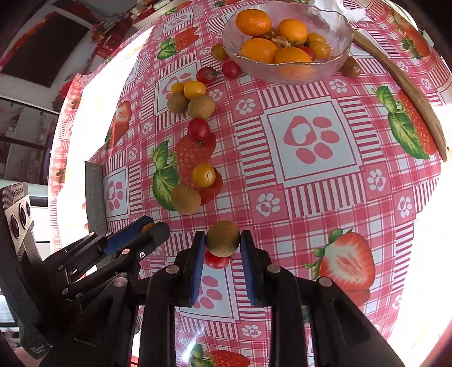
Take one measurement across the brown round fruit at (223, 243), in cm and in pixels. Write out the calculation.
Real size ≈ 2.5 cm
Edges: (223, 220), (223, 257)
Size in pixels = 257 - 220 = 37 px
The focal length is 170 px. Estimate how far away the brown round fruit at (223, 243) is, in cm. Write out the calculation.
Depth = focal length · real size / size in pixels = 170 · 2.5 / 37 = 11.5 cm
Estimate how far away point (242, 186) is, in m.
0.147
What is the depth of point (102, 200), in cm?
23.0
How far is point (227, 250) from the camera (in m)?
0.112
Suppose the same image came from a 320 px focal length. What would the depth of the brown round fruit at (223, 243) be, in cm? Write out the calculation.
Depth = focal length · real size / size in pixels = 320 · 2.5 / 37 = 21.6 cm
